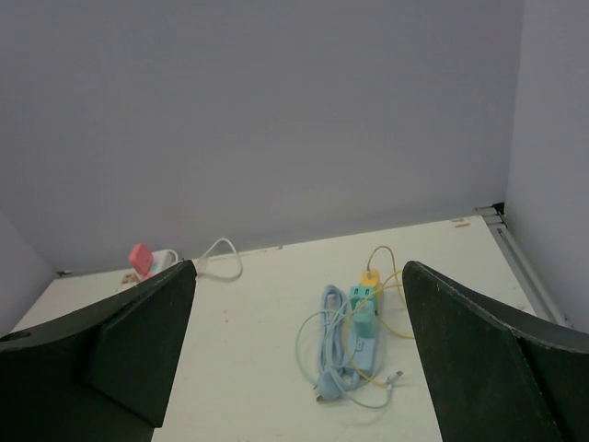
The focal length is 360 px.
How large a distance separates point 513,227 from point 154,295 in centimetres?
80.3

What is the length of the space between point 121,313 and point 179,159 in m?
0.737

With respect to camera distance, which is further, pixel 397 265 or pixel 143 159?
pixel 143 159

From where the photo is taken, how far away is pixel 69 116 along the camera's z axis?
0.732m

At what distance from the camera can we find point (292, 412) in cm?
52.7

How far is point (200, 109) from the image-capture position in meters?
0.702

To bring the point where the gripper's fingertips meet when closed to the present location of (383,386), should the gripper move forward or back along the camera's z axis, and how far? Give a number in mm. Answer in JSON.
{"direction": "forward", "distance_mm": 374}

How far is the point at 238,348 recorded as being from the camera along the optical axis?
644 millimetres

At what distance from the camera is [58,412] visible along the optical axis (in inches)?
2.65

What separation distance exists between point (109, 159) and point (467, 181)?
0.773m

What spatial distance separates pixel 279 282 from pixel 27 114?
624 millimetres

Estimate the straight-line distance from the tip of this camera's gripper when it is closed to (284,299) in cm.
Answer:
57.4

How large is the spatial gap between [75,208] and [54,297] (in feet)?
0.789

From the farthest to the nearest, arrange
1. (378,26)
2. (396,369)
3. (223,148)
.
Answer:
(223,148)
(378,26)
(396,369)

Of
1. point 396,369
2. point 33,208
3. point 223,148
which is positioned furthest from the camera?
point 33,208

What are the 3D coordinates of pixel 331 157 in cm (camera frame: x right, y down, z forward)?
(6.1, -14.3, 74.5)

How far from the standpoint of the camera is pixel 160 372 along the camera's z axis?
0.374 ft

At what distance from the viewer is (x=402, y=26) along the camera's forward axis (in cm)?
59.1

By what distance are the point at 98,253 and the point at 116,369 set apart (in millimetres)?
1015

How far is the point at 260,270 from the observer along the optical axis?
0.797 m

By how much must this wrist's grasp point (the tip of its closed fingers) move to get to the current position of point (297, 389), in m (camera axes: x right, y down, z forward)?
(-0.005, 0.231, 0.404)

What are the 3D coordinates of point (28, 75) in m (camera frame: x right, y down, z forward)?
(-0.527, -0.290, 0.688)

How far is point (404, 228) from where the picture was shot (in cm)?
78.7

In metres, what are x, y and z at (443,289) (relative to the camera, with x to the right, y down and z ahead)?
(0.043, 0.019, 0.109)

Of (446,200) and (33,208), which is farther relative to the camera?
(33,208)

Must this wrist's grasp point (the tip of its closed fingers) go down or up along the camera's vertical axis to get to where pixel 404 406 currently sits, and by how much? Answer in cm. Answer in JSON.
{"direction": "down", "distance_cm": 22.9}

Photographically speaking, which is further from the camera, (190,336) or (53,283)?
(53,283)
